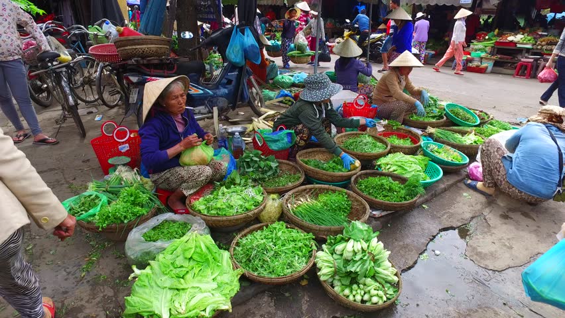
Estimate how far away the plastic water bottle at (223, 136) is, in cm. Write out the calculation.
Edge pixels: (221, 124), (223, 147)
Real span ~ 29.9 cm
Apparent span = sqrt((223 - 221)**2 + (147 - 124)**2) = 23 px
Focal length ~ 310 px
Distance from the camera = focal length * real span / apparent span = 310 * 29.9 / 23 = 403.0 cm
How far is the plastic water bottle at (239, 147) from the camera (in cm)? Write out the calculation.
Edge pixels: (237, 132), (237, 158)
Real span ~ 32.1 cm
Apparent span = 158 - 132 = 26 px
Distance from the camera = focal length * real span / apparent span = 310 * 32.1 / 26 = 382.7 cm
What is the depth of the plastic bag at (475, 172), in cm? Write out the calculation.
Edge pixels: (475, 161), (475, 180)
Real span ~ 25.2 cm
Apparent span = 180 - 161 = 19 px
Distance from the camera = focal length * real span / apparent span = 310 * 25.2 / 19 = 411.2 cm
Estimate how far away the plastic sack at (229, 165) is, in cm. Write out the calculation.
Edge pixels: (214, 149), (227, 178)
Real span ~ 33.9 cm
Apparent span = sqrt((227 - 214)**2 + (178 - 149)**2) = 32 px
Distance from the camera = focal length * real span / apparent span = 310 * 33.9 / 32 = 328.4 cm
